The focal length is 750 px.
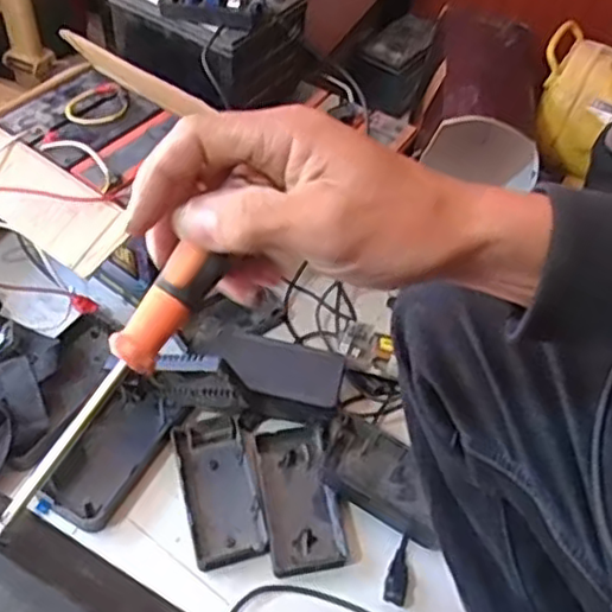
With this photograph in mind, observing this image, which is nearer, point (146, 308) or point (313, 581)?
point (146, 308)

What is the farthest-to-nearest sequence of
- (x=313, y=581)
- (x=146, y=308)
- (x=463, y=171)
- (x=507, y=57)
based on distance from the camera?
(x=463, y=171) > (x=507, y=57) > (x=313, y=581) > (x=146, y=308)

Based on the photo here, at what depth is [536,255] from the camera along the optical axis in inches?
12.61

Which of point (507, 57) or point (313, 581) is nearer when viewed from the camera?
point (313, 581)

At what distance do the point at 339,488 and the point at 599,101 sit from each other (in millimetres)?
638

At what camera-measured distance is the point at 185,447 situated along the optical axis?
0.94 metres

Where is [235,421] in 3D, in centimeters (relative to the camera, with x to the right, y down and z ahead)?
(-8.8, 13.8, 96.2)

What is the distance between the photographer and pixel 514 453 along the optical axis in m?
0.49

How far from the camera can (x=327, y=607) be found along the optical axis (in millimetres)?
854

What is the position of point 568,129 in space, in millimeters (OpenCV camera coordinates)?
(388, -262, 1091)

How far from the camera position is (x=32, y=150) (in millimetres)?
960

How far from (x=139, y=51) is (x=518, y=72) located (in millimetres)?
558

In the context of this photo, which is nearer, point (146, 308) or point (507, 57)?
point (146, 308)

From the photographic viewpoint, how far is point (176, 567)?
868 mm

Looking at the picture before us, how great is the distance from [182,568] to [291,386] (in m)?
0.23

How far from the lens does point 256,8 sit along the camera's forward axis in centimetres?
93.2

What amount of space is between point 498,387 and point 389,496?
1.515 ft

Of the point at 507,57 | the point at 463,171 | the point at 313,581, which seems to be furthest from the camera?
the point at 463,171

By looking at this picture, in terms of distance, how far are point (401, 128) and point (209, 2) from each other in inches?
13.55

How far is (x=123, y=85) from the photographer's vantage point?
105.4 cm

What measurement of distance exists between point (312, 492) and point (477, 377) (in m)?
0.50

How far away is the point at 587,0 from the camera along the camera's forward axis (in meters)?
1.33

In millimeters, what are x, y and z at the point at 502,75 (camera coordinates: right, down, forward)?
(288, -340, 1072)
